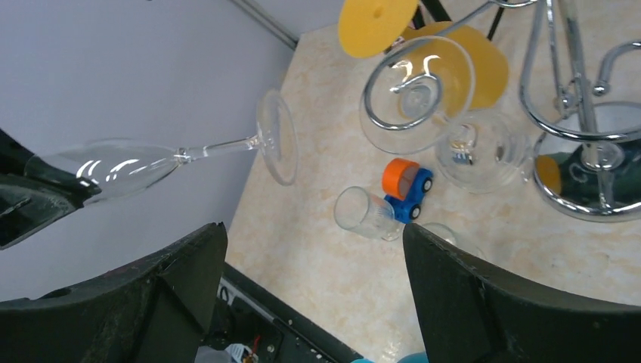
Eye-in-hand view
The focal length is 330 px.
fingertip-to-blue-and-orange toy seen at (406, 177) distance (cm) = 38.0
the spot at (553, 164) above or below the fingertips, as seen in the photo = above
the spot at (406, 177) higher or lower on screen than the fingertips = higher
